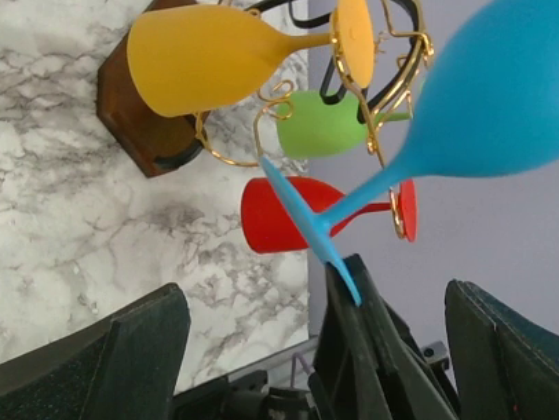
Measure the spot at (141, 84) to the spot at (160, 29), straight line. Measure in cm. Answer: 4.3
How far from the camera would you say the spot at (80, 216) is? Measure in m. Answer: 0.519
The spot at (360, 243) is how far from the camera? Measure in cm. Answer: 93.7
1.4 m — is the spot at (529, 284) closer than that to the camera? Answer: yes
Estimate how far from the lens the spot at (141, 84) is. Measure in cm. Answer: 42.2
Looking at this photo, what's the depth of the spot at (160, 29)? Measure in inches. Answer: 16.2
